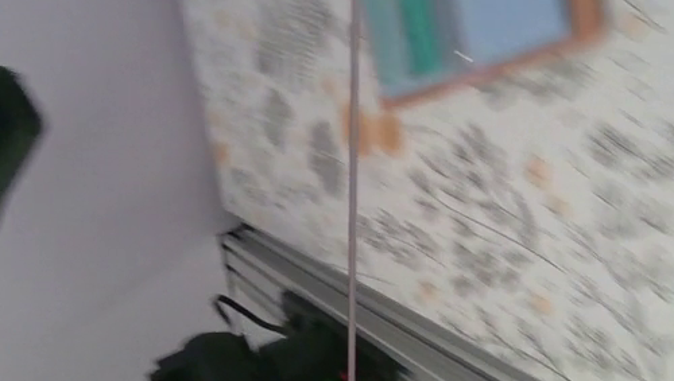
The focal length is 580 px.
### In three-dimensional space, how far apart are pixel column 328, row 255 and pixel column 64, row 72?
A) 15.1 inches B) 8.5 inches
A

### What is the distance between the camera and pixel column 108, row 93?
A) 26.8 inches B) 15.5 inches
A

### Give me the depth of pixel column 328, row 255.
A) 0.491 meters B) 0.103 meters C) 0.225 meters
A

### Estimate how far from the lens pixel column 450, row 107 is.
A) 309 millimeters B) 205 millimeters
A

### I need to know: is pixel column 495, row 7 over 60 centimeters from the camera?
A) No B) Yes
A

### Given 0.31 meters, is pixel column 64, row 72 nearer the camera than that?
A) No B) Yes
A

